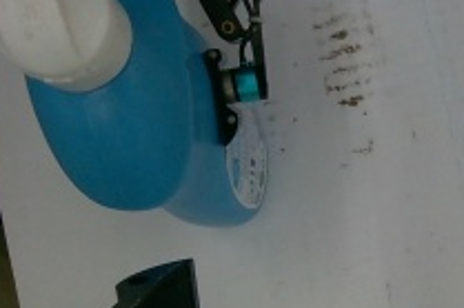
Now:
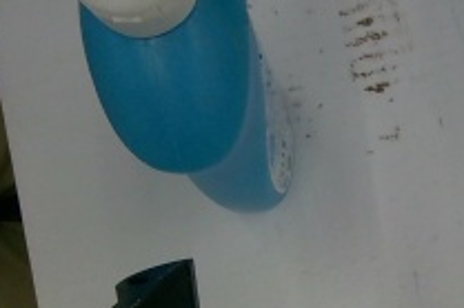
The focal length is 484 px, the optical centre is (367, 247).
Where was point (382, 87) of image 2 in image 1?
[356, 100]
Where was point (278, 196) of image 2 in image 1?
[250, 211]
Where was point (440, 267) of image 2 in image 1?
[412, 278]
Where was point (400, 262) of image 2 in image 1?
[372, 274]
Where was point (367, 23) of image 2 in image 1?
[341, 36]
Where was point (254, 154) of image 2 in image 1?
[212, 183]
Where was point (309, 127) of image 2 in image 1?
[283, 141]
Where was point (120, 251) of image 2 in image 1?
[100, 264]
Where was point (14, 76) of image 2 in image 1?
out of view
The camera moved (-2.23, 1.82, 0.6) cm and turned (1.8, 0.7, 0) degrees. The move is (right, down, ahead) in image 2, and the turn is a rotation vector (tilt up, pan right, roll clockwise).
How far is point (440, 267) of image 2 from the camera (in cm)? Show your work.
In image 1: (412, 278)
Lens distortion: small
Corrected for the turn = (412, 278) rotated by (-1.8, -0.7, 0) degrees = (406, 293)
Parallax in x = 406 - 440 = -34 px
Pixels from centre = 406 - 367 = 39 px
Depth = (focal length * move right - pixels from centre * move ahead) / parallax = (484 * (-2.23) - 39 * 0.6) / (-34) = (-1079.32 - 23.4) / (-34) = -1102.72 / (-34) = 32.4 cm
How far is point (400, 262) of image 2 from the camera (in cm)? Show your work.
In image 1: (372, 274)
Lens distortion: small
Corrected for the turn = (372, 274) rotated by (-1.8, -0.7, 0) degrees = (366, 289)
Parallax in x = 366 - 400 = -34 px
Pixels from centre = 366 - 367 = -1 px
Depth = (focal length * move right - pixels from centre * move ahead) / parallax = (484 * (-2.23) - (-1) * 0.6) / (-34) = (-1079.32 - (-0.6)) / (-34) = -1078.72 / (-34) = 31.7 cm
